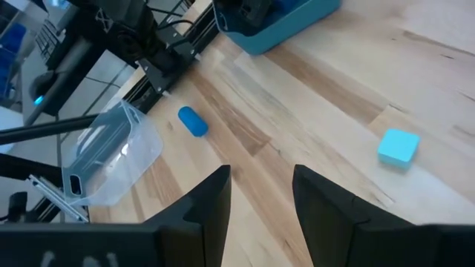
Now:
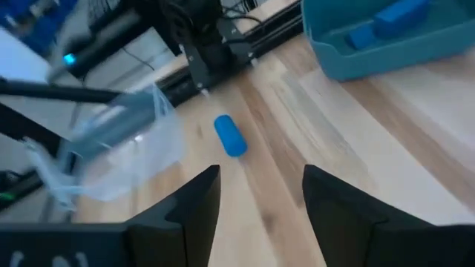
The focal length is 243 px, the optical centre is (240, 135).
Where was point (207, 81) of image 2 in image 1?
[164, 83]
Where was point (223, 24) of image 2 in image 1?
[162, 33]
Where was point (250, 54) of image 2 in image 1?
[192, 51]
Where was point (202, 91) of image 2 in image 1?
[163, 93]
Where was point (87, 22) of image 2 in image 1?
[44, 62]
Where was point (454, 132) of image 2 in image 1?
[341, 68]
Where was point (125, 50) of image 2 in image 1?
[88, 77]
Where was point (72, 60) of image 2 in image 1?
[43, 101]
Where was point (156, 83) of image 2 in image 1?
[123, 98]
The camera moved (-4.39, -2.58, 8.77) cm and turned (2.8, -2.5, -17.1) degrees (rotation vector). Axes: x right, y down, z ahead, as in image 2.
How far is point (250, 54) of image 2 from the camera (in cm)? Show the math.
Match in image 1: (192, 51)
Lens distortion: small
Corrected for the turn = (192, 51) rotated by (-2.8, 2.5, 17.1) degrees = (228, 56)
Parallax in x = 228 - 250 = -22 px
Pixels from centre = 228 - 240 = -12 px
Depth = (focal length * move right - pixels from centre * move ahead) / parallax = (243 * (-4.39) - (-12) * 8.77) / (-22) = (-1066.77 - (-105.24)) / (-22) = -961.53 / (-22) = 43.7 cm
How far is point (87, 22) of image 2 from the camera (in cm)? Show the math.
Match in image 1: (44, 62)
Lens distortion: small
Corrected for the turn = (44, 62) rotated by (-2.8, 2.5, 17.1) degrees = (91, 27)
Parallax in y = 27 - 22 = 5 px, too small to triangulate
Estimated depth ~ 79.6 cm
